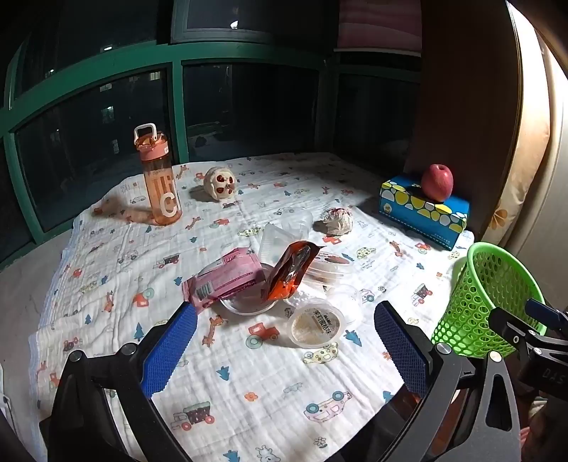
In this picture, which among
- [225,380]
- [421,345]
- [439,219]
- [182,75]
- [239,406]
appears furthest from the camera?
[182,75]

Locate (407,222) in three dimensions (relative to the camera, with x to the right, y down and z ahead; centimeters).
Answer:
(29.8, -4.7, 46.7)

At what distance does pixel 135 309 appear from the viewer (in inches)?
10.90

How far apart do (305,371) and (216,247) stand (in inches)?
10.91

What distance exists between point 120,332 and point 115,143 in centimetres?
56.5

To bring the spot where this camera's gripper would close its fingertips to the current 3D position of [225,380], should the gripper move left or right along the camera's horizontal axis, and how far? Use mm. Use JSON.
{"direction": "left", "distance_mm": 68}

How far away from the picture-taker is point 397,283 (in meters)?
0.335

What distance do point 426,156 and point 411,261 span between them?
1.126 ft

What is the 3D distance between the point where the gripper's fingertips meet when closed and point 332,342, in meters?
0.158

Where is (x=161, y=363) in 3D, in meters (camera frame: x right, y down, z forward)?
(-0.049, 0.049, 0.069)

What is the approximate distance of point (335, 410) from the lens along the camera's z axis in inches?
7.20

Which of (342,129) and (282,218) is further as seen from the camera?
(342,129)

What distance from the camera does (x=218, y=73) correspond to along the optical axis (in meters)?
0.536

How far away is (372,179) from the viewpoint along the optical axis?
722 mm

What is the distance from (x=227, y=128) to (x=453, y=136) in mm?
714

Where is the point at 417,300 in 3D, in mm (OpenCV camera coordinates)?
(219, 95, 302)

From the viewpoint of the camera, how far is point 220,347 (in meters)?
0.250

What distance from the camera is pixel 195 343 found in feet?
0.821

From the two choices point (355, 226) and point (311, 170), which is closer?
point (355, 226)

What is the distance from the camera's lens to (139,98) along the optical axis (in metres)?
0.443

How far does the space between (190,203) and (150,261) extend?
22.9 centimetres

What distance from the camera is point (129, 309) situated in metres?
0.276

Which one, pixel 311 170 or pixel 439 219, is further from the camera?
pixel 311 170

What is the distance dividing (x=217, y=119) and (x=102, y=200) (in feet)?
1.541

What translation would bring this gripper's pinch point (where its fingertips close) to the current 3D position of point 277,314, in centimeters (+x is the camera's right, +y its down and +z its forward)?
(-0.8, 6.7, 16.4)

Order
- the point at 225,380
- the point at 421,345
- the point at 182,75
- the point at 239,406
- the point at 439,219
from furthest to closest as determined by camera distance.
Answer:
the point at 182,75, the point at 439,219, the point at 225,380, the point at 239,406, the point at 421,345

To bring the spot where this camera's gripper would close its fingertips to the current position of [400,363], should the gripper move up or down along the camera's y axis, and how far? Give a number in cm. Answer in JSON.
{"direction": "down", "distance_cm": 1.8}
